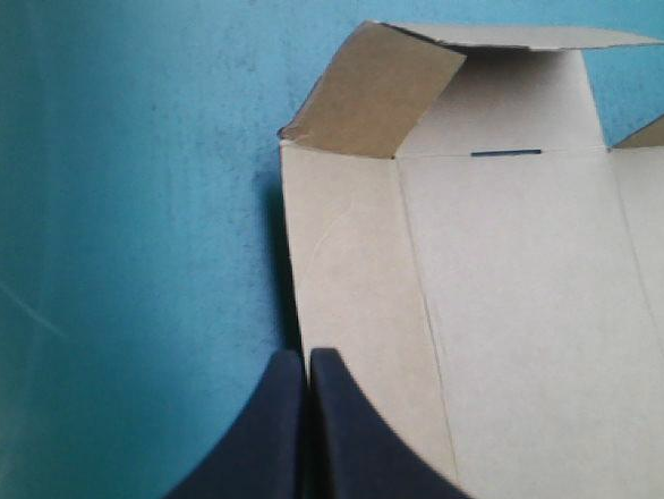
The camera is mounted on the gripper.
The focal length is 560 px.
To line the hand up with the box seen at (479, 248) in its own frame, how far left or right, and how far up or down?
12.9 cm right, then 7.3 cm down.

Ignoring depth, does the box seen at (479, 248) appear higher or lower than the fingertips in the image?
Higher.

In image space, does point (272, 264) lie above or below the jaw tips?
Above.

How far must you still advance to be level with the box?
Approx. 27.0 cm.

